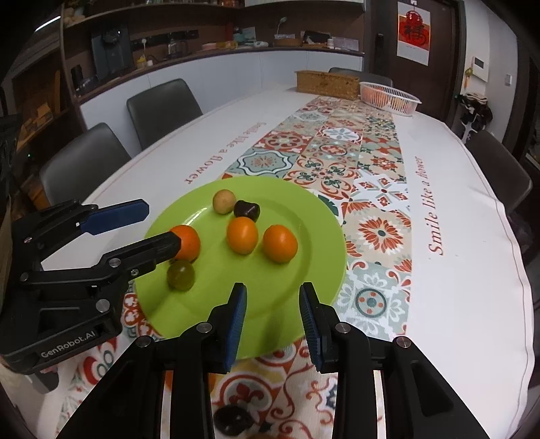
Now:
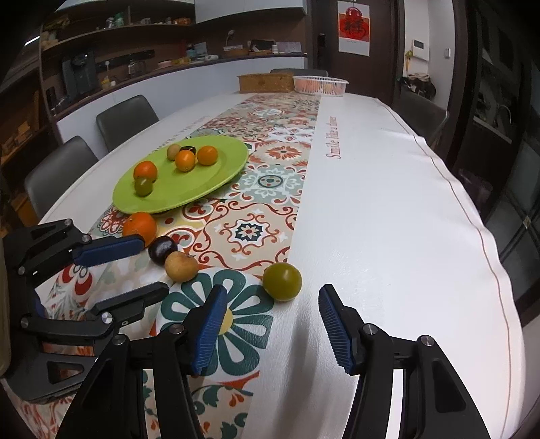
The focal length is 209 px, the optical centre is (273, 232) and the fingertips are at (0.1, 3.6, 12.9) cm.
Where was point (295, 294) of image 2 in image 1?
out of view
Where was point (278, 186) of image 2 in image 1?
[380, 316]
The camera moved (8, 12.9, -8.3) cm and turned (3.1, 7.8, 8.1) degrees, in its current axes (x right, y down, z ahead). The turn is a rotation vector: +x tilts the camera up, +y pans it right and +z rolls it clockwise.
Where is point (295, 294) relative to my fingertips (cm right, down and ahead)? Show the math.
Same point in image 1: out of view, so can't triangulate
Estimated depth ≈ 14.1 cm
Right of the camera ≈ 1.6 cm
Down from the camera ≈ 4.4 cm
From the fingertips = (right, down, depth) - fingertips = (1.6, 4.4, 14.1) - (0.1, 3.6, 12.9) = (1.5, 0.8, 1.2) cm
If I closed now, would that point be between the fingertips? maybe
